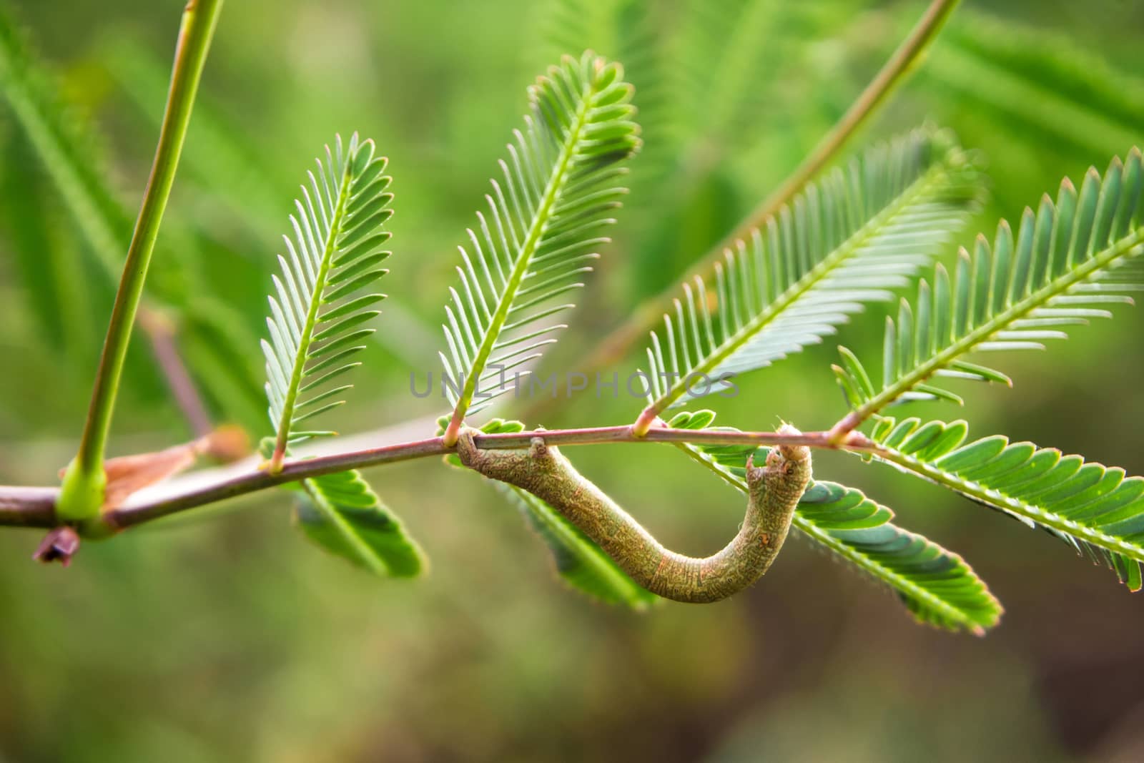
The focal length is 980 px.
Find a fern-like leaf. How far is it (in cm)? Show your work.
Pixel: (537, 228)
Edges: (447, 437), (612, 63)
Apparent span = sqrt((612 - 447)^2 + (437 - 63)^2) = 409 px
Physical span ≈ 2.8 cm
Depth = focal length * physical span / apparent span = 980 * 2.8 / 409 = 6.7 cm
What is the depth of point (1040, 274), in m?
0.063
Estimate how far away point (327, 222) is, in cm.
6.4
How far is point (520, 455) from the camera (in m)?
0.063
